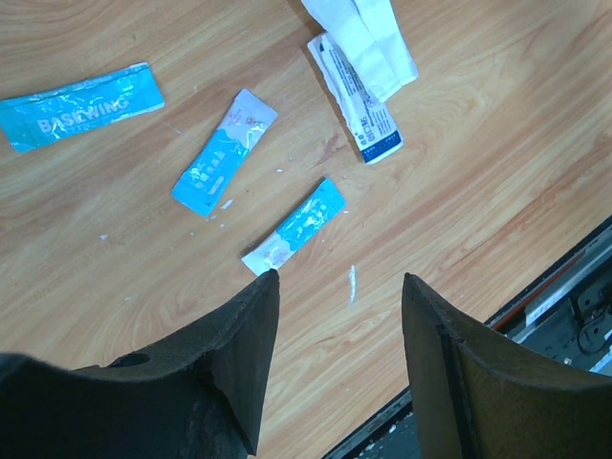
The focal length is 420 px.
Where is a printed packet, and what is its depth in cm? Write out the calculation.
Location: (355, 100)
Endpoints: (325, 34), (386, 155)
Span in pixels = √((386 − 325)² + (155 − 34)²) = 136 px
Physical span ≈ 8.2 cm
Distance = focal length × physical span ÷ span in pixels = 420 × 8.2 ÷ 136 = 25.3 cm
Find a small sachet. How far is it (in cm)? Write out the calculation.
Location: (295, 226)
Endpoints: (253, 271), (338, 189)
Span in pixels = √((338 − 253)² + (271 − 189)²) = 118 px
Physical span ≈ 7.7 cm
Distance = focal length × physical span ÷ span in pixels = 420 × 7.7 ÷ 118 = 27.4 cm
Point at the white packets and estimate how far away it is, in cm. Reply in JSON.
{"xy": [362, 38], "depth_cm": 24.3}
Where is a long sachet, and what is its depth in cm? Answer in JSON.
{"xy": [76, 105], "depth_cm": 20.7}
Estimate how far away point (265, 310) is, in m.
0.118
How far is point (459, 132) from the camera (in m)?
0.299
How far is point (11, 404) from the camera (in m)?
0.032
